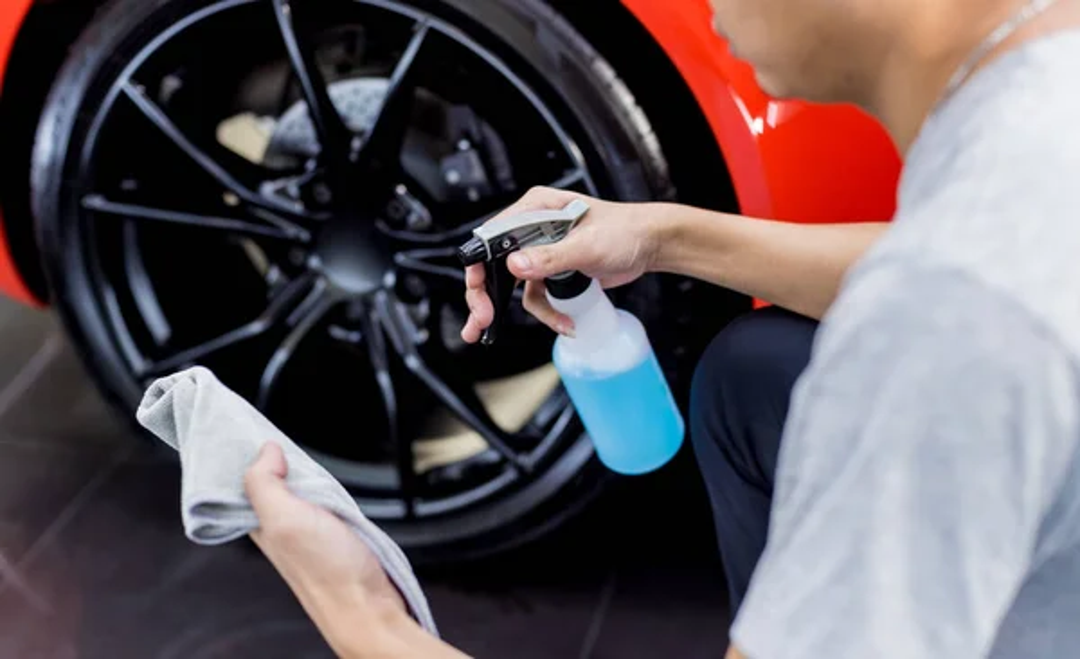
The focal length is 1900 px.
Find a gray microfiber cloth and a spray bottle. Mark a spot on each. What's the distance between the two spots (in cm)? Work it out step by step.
Gray microfiber cloth: pixel (229, 456), depth ≈ 127.0 cm
Spray bottle: pixel (593, 352), depth ≈ 154.0 cm
Gap across the image ≈ 25.9 cm
Depth gap = 154.0 − 127.0 = 27.0 cm
Straight-line distance = √(gap across the image² + depth gap²) = √(25.9² + 27.0²) = 37.4 cm
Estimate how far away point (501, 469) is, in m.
1.80
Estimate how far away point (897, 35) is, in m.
1.13
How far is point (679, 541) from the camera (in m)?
1.87
